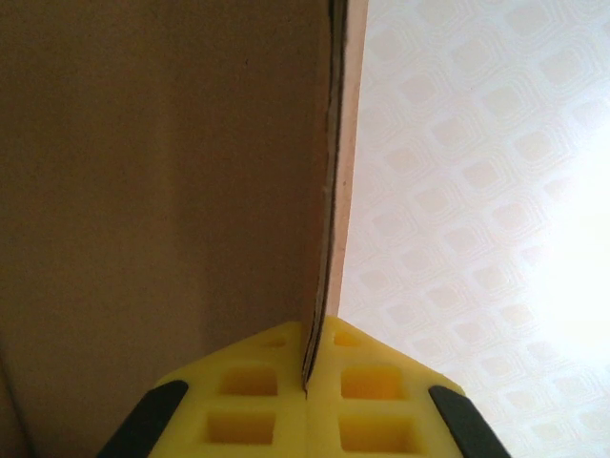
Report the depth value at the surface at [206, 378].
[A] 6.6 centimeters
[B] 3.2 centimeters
A
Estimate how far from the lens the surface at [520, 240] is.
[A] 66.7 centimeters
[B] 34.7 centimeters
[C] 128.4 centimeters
B
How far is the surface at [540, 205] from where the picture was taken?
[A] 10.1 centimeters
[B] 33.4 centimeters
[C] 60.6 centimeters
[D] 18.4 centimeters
B
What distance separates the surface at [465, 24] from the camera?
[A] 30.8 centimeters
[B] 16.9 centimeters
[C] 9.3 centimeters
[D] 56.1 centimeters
A
